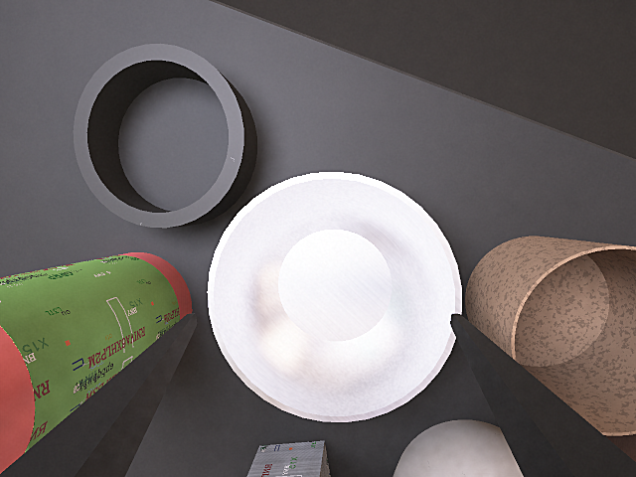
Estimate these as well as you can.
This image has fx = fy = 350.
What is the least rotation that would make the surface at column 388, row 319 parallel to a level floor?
Approximately 35 deg

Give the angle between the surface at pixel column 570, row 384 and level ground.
Approximately 89 deg

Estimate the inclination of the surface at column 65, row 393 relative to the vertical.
Approximately 0 deg

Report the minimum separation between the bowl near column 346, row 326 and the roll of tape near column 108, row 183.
Approximately 0.017 m

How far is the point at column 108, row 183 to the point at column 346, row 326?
Approximately 0.150 m

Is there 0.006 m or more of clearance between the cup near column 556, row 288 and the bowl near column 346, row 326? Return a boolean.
True

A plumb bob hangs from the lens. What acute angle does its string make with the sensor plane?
Approximately 82 deg

